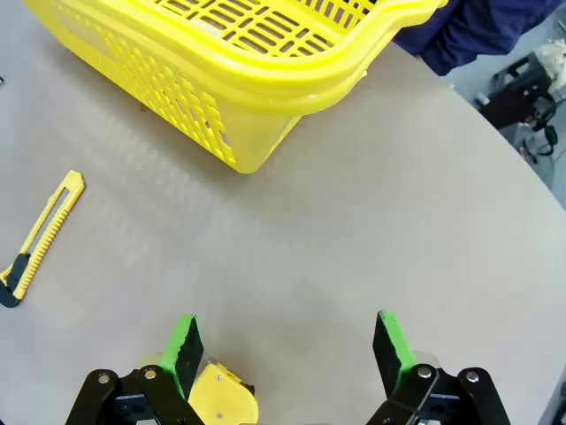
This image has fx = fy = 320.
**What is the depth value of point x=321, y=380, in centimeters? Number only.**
24.0

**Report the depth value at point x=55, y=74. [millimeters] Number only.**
258

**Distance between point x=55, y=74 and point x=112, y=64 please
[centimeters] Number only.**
14.7

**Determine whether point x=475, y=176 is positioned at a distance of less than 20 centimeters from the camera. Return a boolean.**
false

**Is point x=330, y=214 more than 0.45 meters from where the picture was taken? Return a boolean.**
false

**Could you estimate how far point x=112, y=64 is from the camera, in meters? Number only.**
0.190

